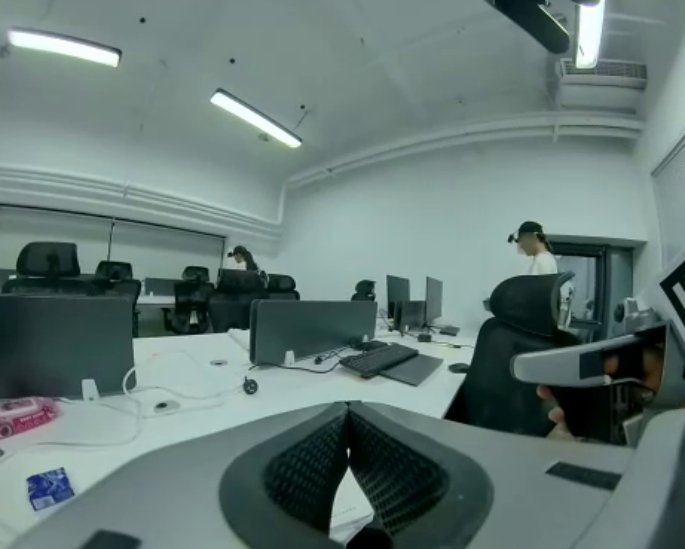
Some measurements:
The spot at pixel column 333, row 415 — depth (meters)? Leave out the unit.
0.09

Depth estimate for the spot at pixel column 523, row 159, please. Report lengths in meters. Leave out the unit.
1.96

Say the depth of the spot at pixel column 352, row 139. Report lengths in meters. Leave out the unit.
3.13

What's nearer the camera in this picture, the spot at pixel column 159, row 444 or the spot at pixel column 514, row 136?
spot at pixel column 159, row 444

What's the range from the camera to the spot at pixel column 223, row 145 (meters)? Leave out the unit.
2.99

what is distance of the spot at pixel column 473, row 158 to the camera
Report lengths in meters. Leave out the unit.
2.30

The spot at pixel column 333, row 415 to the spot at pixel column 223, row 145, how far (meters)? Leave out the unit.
3.99

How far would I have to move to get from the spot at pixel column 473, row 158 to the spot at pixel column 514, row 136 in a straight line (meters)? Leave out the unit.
0.55

